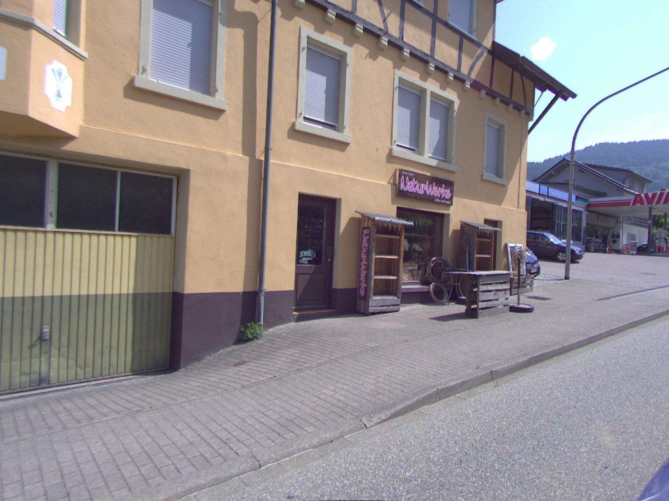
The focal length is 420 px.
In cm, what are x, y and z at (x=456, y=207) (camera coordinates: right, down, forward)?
(307, -104, 1029)

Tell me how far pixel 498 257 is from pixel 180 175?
901cm

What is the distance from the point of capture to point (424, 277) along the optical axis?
10056mm

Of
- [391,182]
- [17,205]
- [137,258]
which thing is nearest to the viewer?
[17,205]

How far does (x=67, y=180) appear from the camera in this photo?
554cm

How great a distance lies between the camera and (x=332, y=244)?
8.15 m

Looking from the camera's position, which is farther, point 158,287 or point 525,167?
point 525,167

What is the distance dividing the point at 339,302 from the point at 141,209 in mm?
3801

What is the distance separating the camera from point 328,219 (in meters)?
8.06

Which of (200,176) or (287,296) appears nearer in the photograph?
(200,176)

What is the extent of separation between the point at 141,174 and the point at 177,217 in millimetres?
760

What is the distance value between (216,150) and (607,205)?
129 ft

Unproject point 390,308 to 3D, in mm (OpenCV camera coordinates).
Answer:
(1133, 1125, 8315)

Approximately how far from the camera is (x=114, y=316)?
5.93 metres

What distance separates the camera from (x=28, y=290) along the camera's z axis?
17.6ft

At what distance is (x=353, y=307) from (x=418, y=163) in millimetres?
3549

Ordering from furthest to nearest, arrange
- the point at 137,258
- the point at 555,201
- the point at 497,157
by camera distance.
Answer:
1. the point at 555,201
2. the point at 497,157
3. the point at 137,258

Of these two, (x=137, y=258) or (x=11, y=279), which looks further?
(x=137, y=258)

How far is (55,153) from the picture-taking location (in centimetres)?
545

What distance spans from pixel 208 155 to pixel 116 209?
58.3 inches

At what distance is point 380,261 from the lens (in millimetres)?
8597

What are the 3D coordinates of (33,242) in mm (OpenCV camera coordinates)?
(-3754, -98, 5382)

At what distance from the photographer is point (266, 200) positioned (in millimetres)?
6901
